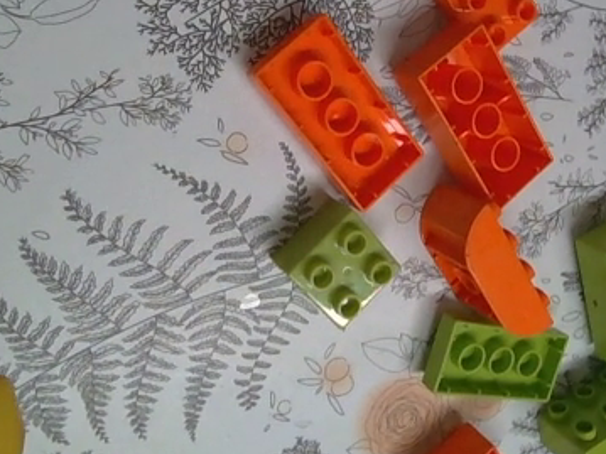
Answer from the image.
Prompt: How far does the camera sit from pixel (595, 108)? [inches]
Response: Around 11 in.

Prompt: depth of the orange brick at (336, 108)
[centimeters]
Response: Around 22 cm.

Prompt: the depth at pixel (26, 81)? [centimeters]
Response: Around 19 cm.

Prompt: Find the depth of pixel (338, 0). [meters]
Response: Around 0.22 m.

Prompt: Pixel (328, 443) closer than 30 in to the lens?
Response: Yes.

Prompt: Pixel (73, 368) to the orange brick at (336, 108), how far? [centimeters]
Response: Around 12 cm.

